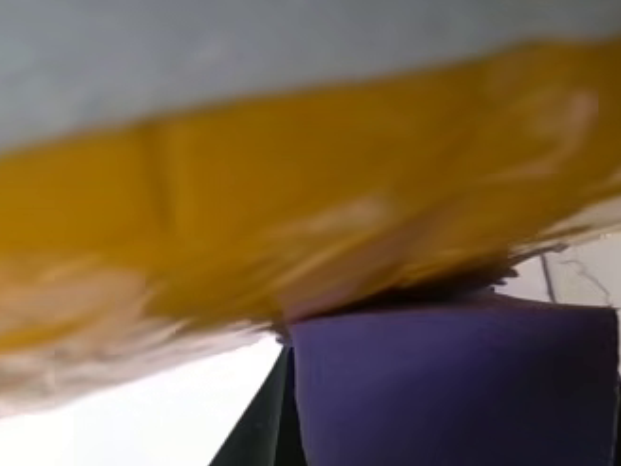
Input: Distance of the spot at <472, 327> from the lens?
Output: About 6.4 cm.
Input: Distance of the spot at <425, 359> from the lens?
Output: About 6.4 cm.
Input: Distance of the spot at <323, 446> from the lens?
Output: About 6.5 cm.
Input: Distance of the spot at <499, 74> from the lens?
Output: About 4.8 cm.
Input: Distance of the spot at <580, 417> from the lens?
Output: About 6.3 cm.
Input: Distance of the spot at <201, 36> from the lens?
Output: About 4.6 cm.
